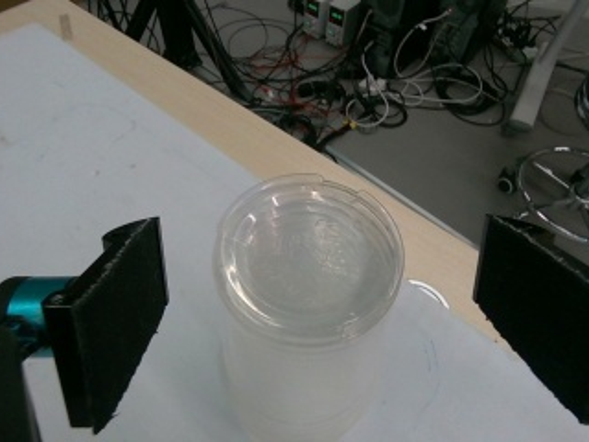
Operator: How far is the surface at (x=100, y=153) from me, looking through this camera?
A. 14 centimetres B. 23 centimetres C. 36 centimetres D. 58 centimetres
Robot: C
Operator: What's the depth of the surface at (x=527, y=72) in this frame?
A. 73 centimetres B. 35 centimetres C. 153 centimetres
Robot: C
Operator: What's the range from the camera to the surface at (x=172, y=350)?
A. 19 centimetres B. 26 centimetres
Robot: B
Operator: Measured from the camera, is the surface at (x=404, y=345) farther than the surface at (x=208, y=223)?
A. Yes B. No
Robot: B
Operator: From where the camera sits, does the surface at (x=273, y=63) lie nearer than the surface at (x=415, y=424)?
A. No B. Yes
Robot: A
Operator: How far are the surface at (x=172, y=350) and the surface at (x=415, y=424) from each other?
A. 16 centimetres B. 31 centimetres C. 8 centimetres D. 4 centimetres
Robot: A
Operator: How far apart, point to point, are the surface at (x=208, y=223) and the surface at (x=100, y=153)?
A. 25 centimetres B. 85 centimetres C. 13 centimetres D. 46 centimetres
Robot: C
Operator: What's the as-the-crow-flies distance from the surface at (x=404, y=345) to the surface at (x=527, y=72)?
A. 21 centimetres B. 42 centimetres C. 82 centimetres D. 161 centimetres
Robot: D
